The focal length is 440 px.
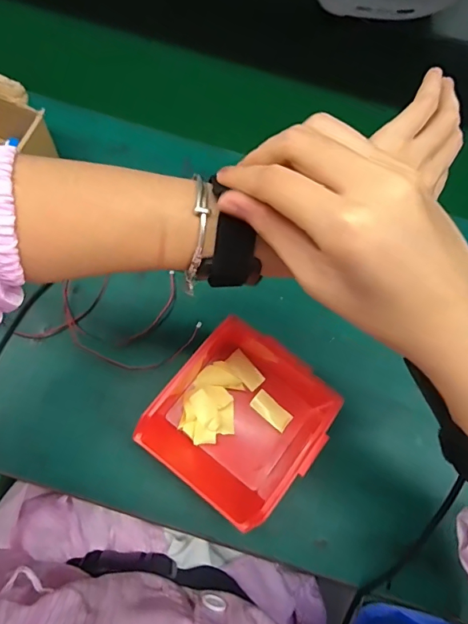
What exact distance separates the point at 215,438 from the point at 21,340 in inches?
8.07

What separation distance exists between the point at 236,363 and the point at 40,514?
0.907 feet

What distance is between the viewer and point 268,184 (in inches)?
7.56

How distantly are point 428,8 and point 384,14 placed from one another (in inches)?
2.41

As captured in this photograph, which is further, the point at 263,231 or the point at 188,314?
the point at 188,314

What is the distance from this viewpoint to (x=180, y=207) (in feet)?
0.725

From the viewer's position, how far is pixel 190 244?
0.229 meters

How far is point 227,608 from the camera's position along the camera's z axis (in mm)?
348

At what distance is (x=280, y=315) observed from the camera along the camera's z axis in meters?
0.452

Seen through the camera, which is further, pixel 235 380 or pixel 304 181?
pixel 235 380

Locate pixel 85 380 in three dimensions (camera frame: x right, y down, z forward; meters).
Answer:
(-0.146, 0.067, 0.424)

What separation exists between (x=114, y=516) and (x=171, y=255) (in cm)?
33.2

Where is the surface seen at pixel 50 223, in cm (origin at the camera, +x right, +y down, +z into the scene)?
(-8.6, -4.2, 20.3)

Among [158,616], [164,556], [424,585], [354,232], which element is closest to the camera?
[354,232]

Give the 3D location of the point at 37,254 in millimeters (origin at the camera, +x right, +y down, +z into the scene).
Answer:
(-94, -27, 206)

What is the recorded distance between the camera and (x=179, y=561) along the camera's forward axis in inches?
16.69

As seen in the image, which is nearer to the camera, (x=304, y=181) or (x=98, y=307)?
(x=304, y=181)

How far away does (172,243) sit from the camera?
0.227 metres

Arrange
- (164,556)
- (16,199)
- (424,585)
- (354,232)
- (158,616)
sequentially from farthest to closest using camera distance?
1. (164,556)
2. (424,585)
3. (158,616)
4. (16,199)
5. (354,232)

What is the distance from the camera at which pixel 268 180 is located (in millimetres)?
192

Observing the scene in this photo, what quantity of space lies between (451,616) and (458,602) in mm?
14

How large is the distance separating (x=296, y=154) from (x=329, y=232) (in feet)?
0.140

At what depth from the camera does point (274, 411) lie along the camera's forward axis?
410 millimetres
